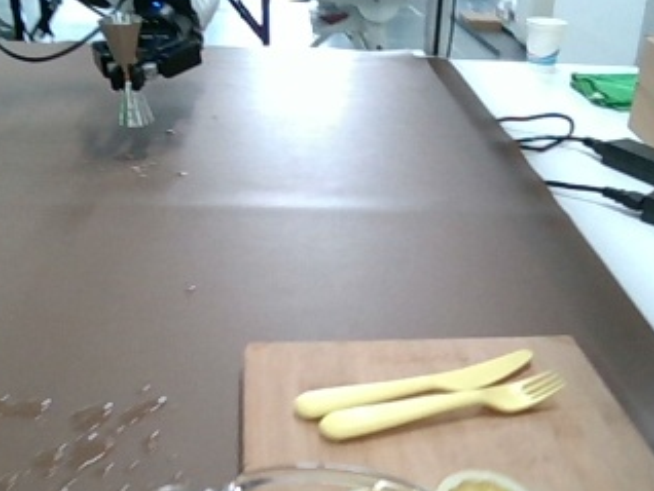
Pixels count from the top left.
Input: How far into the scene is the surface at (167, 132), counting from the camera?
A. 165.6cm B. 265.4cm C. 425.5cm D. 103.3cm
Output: D
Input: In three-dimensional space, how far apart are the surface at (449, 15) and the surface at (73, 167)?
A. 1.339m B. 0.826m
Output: B
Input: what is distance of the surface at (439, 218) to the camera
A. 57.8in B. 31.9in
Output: B
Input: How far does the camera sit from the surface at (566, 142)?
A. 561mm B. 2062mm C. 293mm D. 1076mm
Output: D
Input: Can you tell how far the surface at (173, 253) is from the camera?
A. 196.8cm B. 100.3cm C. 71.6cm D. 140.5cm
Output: C
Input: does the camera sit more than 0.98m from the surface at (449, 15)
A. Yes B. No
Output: A
